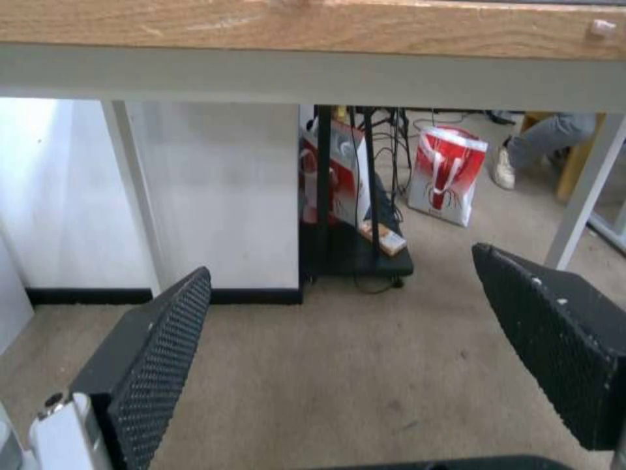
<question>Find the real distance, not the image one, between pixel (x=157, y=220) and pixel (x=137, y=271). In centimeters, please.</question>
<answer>about 18.0 cm</answer>
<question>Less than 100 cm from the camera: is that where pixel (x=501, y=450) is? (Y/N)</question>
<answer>Y</answer>
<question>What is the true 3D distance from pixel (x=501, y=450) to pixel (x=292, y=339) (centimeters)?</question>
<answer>about 59.6 cm</answer>
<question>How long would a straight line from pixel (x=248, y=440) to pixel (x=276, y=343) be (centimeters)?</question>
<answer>about 25.4 cm</answer>
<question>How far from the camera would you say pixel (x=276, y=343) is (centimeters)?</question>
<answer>about 99.0 cm</answer>
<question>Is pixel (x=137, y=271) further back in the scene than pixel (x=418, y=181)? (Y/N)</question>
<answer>N</answer>
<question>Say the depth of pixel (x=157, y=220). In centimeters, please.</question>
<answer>about 96.5 cm</answer>
